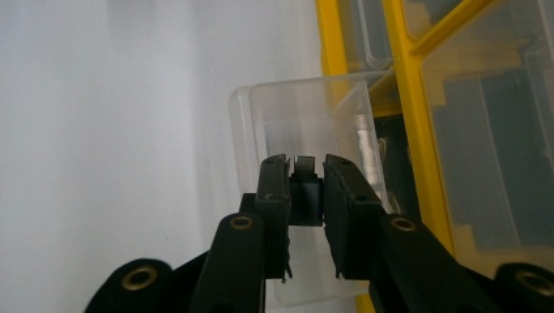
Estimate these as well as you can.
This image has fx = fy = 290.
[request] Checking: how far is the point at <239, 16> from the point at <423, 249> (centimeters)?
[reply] 27.2 centimeters.
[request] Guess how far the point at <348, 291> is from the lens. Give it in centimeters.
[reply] 14.3 centimeters.
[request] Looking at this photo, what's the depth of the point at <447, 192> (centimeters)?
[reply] 13.8 centimeters.
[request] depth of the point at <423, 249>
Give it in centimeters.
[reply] 5.9 centimeters.
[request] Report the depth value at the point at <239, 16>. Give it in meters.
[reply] 0.273 meters.
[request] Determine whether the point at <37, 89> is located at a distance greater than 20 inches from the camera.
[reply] No.
